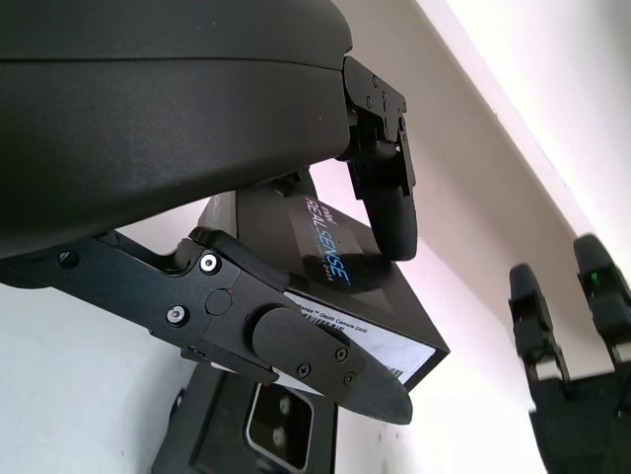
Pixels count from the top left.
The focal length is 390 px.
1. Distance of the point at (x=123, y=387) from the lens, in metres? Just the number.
0.185
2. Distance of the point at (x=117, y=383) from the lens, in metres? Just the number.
0.184
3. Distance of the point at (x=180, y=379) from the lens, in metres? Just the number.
0.210
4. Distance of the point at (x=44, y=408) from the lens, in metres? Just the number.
0.157
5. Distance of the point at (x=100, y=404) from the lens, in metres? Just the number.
0.173
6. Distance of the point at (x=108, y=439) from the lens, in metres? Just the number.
0.170
